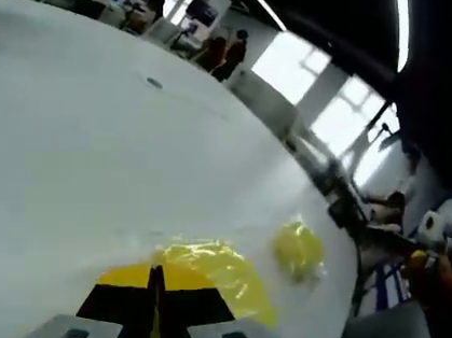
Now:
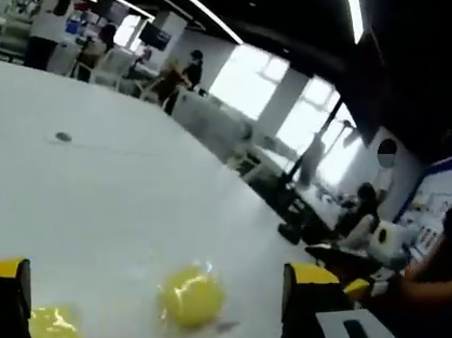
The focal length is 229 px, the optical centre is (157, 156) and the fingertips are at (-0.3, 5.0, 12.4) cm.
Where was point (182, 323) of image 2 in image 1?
[296, 270]
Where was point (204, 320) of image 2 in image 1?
[308, 270]
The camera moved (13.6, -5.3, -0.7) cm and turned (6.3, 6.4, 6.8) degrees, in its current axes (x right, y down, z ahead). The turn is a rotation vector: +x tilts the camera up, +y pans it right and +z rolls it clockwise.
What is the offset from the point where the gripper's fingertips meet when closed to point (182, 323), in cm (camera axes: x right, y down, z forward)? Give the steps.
Same point in image 1: (296, 270)
Lens distortion: too large to triangulate
Depth by eye: about 22.8 cm
Right of the camera: about 3.2 cm
Down from the camera: about 20.9 cm
From the fingertips = (right, down, depth) - fingertips = (3.2, 20.9, 22.8) - (-0.3, 5.0, 12.4) = (3.5, 15.9, 10.4) cm
If I closed now, would that point be between the fingertips? no
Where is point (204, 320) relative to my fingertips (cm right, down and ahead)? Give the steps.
Same point in image 1: (308, 270)
Lens distortion: too large to triangulate
Depth by eye: about 22.3 cm
Right of the camera: about 5.8 cm
Down from the camera: about 20.1 cm
From the fingertips = (right, down, depth) - fingertips = (5.8, 20.1, 22.3) - (-0.3, 5.0, 12.4) = (6.1, 15.1, 9.9) cm
If I closed now, would that point be between the fingertips? no
